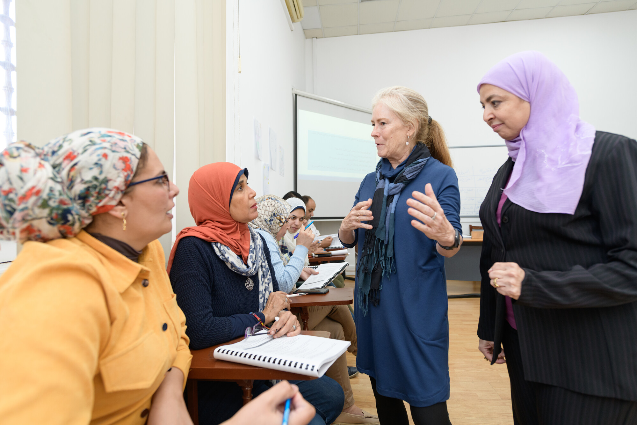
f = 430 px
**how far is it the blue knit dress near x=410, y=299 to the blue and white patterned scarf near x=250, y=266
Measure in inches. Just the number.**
20.7

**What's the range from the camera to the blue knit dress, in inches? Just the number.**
51.0

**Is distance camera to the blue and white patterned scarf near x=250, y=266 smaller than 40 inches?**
No.

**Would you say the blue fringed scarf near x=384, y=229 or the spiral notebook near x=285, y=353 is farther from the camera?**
blue fringed scarf

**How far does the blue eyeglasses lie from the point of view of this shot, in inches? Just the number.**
37.8

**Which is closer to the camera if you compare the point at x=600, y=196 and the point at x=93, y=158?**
point at x=93, y=158

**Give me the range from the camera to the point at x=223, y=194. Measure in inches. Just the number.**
57.8

